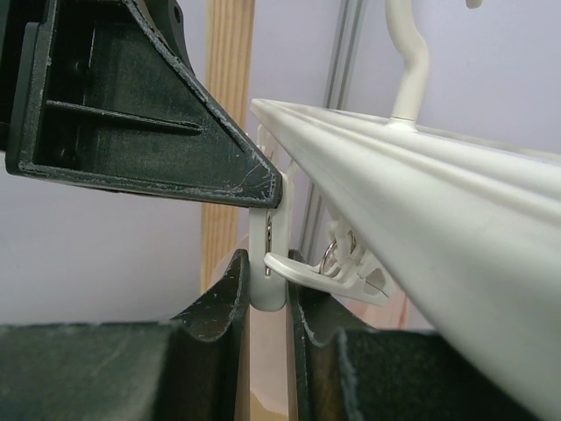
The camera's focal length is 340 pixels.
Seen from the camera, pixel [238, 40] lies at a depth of 34.2 centimetres.
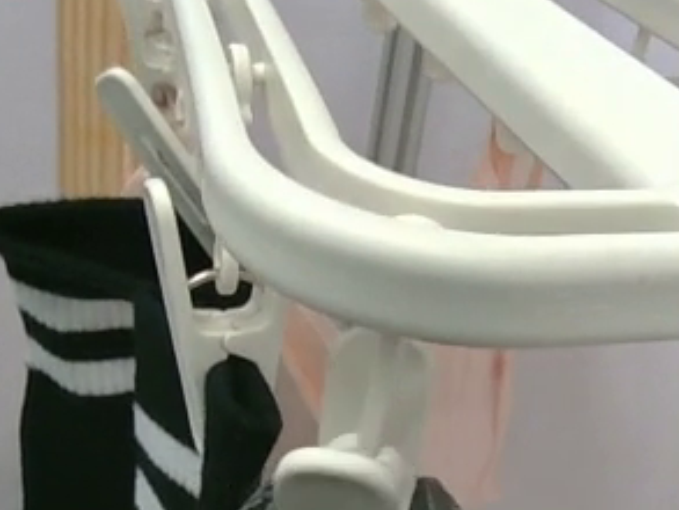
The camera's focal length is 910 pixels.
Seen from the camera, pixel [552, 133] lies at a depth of 14.6 centimetres.
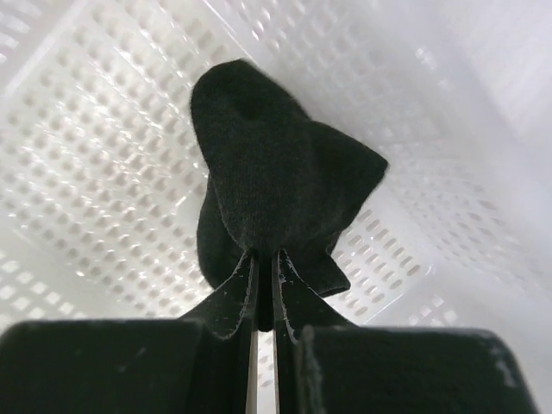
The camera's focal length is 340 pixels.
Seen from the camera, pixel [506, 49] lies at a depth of 20.2 centimetres.
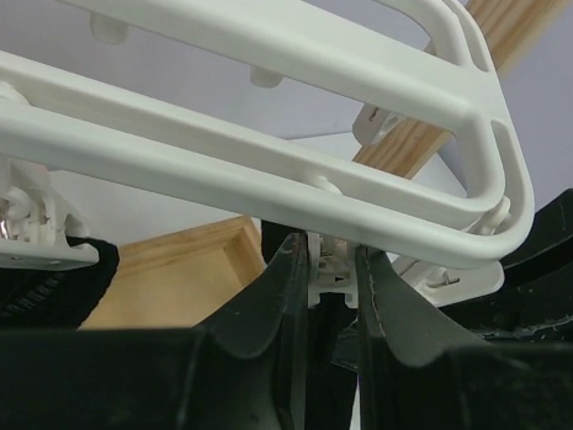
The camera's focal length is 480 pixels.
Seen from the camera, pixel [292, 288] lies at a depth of 10.0 centimetres.
